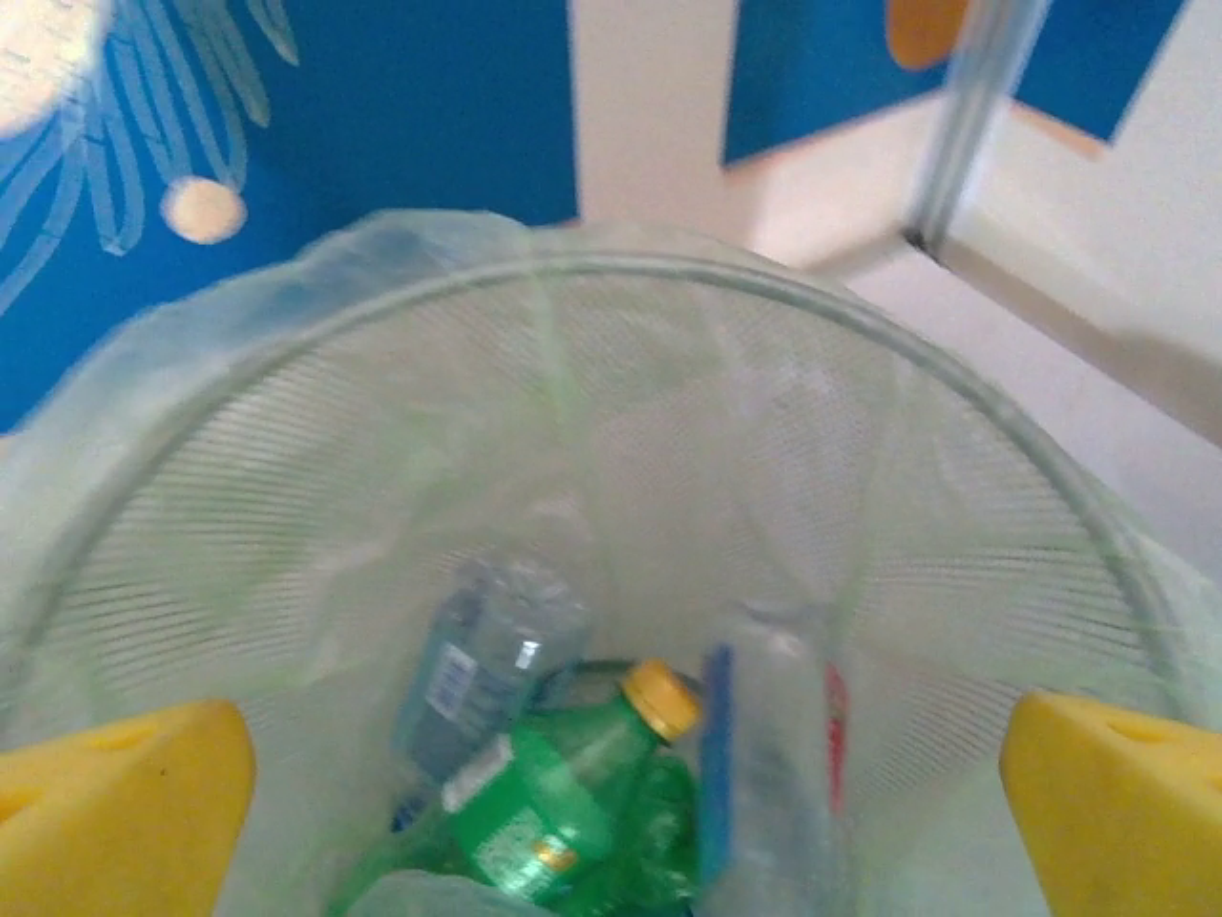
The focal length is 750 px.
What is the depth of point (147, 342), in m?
0.194
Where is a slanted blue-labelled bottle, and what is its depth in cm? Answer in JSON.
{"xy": [510, 631], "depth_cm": 30.5}
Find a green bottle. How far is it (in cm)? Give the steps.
Pixel: (537, 810)
Endpoints: (524, 716), (621, 837)
Size in pixels = sqrt((621 - 524)^2 + (837 - 716)^2) = 155 px
True size: about 5.7 cm
Depth = focal length * true size / size in pixels = 750 * 5.7 / 155 = 27.6 cm
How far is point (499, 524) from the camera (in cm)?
30.7
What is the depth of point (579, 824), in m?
0.267
